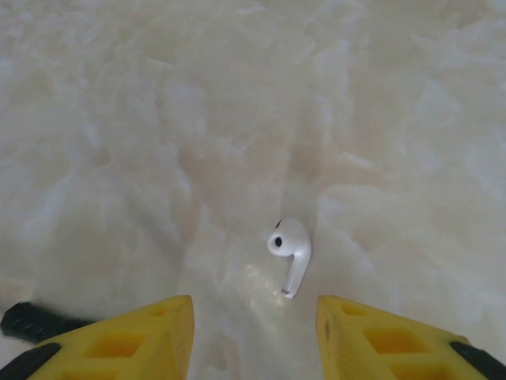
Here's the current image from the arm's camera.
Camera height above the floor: 6 inches
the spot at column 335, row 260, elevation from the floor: 0 inches
